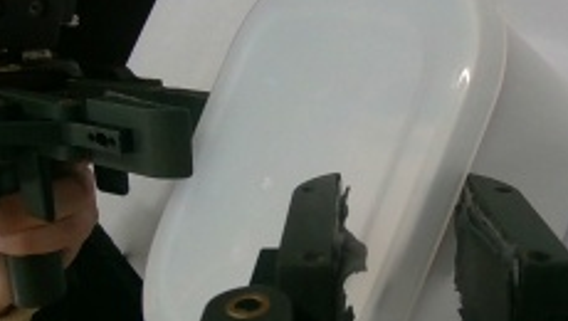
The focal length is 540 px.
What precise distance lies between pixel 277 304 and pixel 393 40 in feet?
0.255

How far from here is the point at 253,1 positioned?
366mm

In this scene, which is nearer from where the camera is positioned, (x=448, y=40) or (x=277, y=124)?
(x=448, y=40)

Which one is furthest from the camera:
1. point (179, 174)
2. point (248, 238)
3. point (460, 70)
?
point (179, 174)

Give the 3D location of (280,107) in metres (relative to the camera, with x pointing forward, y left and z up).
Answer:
(0.156, 0.001, 0.015)

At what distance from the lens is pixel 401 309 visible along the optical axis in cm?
10.5

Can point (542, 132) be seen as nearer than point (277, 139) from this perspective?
Yes

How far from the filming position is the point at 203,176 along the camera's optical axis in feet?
0.591

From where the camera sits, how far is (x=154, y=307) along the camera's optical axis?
17.9 cm

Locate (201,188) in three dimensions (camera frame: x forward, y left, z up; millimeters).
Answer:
(179, 26, -9)

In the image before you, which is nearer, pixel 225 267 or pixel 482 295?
pixel 482 295

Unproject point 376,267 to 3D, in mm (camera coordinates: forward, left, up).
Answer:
(105, -19, -21)

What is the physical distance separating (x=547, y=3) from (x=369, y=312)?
0.130m

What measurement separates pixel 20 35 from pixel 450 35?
20.4 centimetres

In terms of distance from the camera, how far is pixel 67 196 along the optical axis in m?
0.250

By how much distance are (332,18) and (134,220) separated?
28.7cm

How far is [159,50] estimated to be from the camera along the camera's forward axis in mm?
481

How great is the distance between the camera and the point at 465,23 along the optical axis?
10.9 cm

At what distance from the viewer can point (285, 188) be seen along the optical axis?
0.463 feet

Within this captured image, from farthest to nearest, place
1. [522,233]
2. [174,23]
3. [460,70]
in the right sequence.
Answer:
[174,23] → [460,70] → [522,233]

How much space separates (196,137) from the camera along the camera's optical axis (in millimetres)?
194

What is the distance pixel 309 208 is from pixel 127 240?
1.094 ft

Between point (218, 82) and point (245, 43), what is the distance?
18 millimetres
